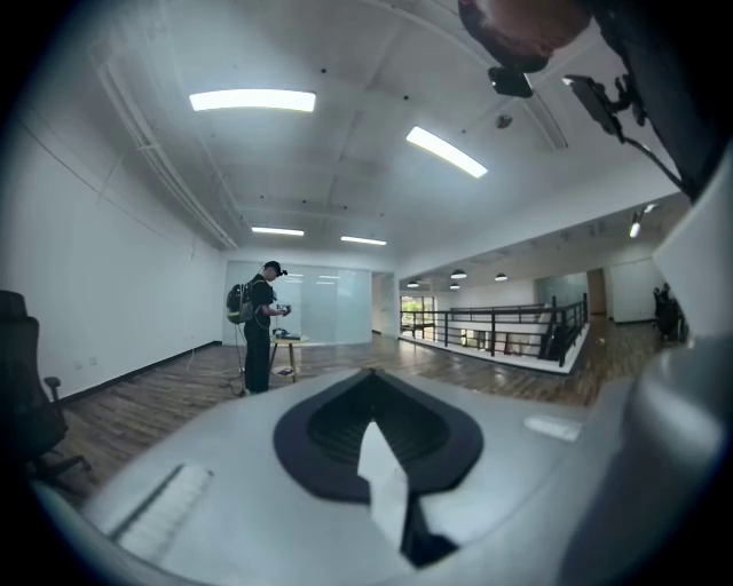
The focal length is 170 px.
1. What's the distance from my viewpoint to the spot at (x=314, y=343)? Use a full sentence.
The spot at (x=314, y=343) appears at a camera distance of 4.44 meters.
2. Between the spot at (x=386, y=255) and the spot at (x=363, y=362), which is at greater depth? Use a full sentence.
Out of the spot at (x=386, y=255) and the spot at (x=363, y=362), the one further from the camera is the spot at (x=386, y=255).
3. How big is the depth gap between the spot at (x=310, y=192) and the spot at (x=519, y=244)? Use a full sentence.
How much farther the spot at (x=310, y=192) is than the spot at (x=519, y=244) from the camera: 1.16 meters.
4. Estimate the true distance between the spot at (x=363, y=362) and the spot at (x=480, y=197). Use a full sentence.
The segment joining the spot at (x=363, y=362) and the spot at (x=480, y=197) has a length of 4.02 meters.
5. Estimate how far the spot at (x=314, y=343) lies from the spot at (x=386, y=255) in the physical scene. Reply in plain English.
Straight-line distance, the spot at (x=386, y=255) to the spot at (x=314, y=343): 3.54 meters.
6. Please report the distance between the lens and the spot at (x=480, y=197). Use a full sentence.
Measured from the camera, the spot at (x=480, y=197) is 2.86 meters away.
